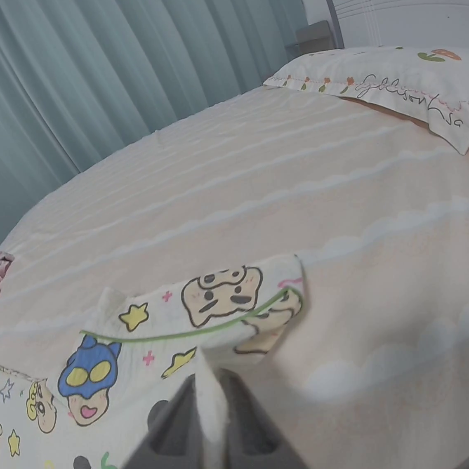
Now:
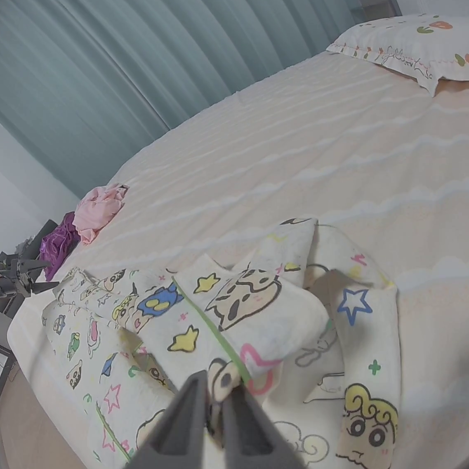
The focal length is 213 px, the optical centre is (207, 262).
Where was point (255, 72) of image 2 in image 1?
[179, 111]
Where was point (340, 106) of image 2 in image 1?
[327, 157]
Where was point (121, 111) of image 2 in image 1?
[27, 150]
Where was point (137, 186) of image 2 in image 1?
[18, 263]
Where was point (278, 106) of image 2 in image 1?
[211, 151]
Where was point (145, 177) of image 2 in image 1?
[30, 248]
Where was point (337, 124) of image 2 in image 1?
[344, 198]
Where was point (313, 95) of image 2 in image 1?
[265, 136]
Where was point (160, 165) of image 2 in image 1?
[49, 232]
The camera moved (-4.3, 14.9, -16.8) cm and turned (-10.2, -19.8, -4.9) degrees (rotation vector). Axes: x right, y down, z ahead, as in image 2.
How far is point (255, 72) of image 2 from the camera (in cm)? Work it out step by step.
Same point in image 1: (179, 111)
Lens distortion: too large to triangulate
Depth ≈ 103.4 cm
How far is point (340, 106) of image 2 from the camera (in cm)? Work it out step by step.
Same point in image 1: (327, 157)
Lens distortion: too large to triangulate
Depth ≈ 28.4 cm
